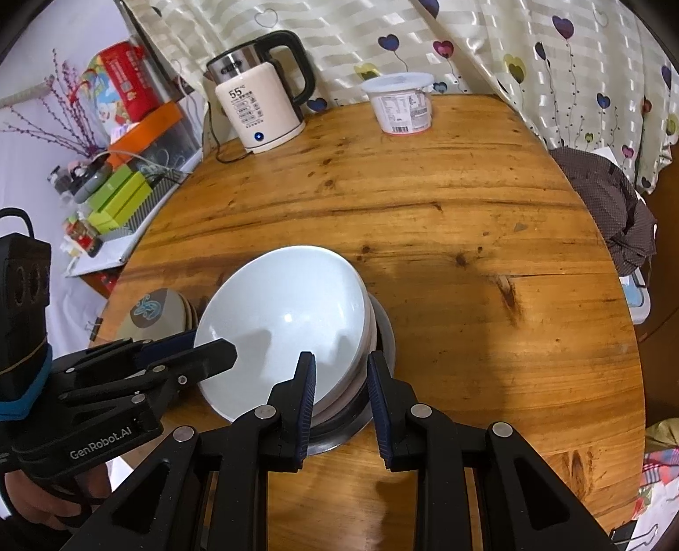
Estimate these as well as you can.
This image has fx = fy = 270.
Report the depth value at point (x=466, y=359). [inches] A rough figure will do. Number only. 7
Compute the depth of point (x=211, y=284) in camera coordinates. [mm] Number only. 297
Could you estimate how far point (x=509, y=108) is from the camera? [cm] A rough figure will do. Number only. 38
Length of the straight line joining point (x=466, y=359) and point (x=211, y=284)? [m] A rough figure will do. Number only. 0.28
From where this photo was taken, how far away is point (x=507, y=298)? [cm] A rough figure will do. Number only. 18
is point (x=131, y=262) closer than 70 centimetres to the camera yes
